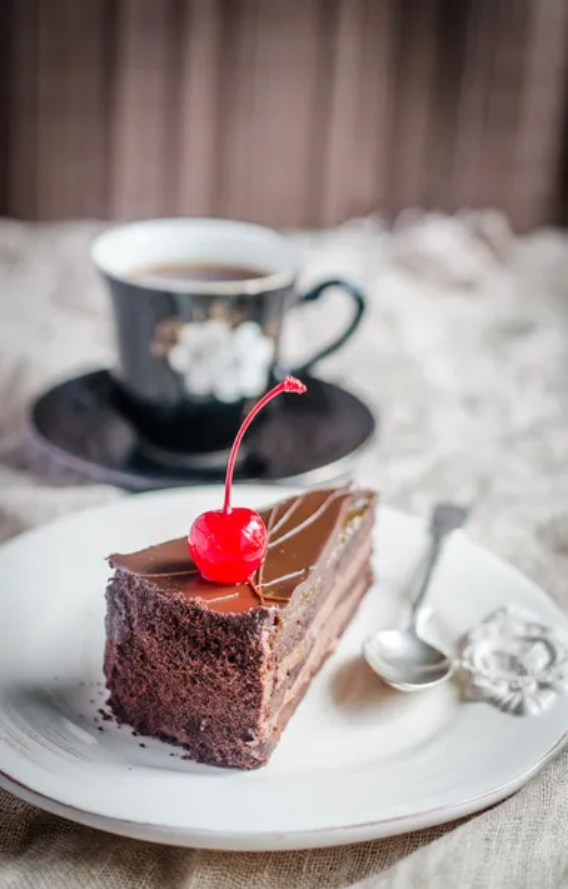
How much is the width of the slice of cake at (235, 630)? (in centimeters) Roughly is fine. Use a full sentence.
Measured across, the slice of cake at (235, 630) comes to 7 centimeters.

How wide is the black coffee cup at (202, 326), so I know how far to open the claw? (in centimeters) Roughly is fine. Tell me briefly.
The black coffee cup at (202, 326) is roughly 9 centimeters across.

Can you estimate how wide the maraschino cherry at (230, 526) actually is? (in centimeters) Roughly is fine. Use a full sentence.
The true width of the maraschino cherry at (230, 526) is 2 centimeters.

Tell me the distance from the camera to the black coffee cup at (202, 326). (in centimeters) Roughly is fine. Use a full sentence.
Relative to the camera, the black coffee cup at (202, 326) sits at a depth of 71 centimeters.

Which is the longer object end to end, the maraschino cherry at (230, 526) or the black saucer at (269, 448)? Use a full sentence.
Of the maraschino cherry at (230, 526) and the black saucer at (269, 448), the one you would call bigger is the black saucer.

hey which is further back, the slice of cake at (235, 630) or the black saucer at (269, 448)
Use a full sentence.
Given the slice of cake at (235, 630) and the black saucer at (269, 448), the farther one from the lens is the black saucer.

